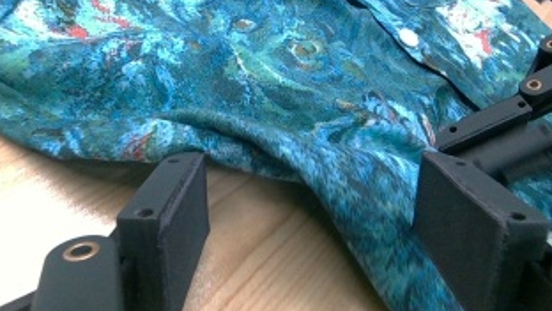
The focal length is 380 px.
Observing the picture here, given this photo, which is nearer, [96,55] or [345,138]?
[96,55]

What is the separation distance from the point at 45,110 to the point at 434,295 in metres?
0.120

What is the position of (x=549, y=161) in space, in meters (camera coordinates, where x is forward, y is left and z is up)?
(0.140, -0.101, -0.002)

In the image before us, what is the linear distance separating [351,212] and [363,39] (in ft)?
0.386

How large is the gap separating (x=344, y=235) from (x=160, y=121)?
56 mm

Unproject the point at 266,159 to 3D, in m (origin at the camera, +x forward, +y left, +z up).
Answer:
(0.104, 0.003, -0.001)

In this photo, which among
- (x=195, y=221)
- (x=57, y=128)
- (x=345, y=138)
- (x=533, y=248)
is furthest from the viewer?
(x=345, y=138)

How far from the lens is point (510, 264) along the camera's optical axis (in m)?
0.065

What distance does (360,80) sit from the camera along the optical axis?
0.555 ft

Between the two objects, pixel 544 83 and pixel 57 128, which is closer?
pixel 57 128

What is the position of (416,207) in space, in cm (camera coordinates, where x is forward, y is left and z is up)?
(9.7, -3.6, -1.3)

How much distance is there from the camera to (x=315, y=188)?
0.320 ft

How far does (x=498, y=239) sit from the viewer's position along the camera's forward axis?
0.215 feet

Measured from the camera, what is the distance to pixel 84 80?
0.111 metres

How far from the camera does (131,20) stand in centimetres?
14.7

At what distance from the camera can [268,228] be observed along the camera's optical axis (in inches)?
4.83

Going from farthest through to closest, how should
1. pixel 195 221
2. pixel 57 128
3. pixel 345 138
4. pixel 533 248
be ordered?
pixel 345 138, pixel 57 128, pixel 195 221, pixel 533 248

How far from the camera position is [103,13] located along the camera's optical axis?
0.143m

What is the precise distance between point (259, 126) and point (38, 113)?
2.57 inches

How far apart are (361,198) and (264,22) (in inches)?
4.24

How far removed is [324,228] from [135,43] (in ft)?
0.281

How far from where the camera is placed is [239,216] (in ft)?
0.400

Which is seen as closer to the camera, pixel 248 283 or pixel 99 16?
pixel 248 283
